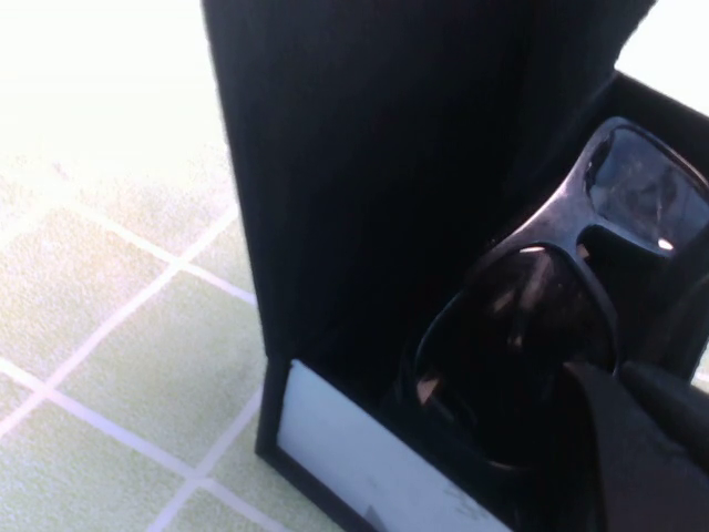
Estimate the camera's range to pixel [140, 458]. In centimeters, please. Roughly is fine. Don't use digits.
fourteen centimetres
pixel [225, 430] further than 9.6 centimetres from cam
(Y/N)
Y
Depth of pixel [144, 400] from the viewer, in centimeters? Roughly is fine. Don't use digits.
fifteen centimetres
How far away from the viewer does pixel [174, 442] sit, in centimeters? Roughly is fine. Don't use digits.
fifteen centimetres
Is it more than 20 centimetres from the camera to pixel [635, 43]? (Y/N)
Y
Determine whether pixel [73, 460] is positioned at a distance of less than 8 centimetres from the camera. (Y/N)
N
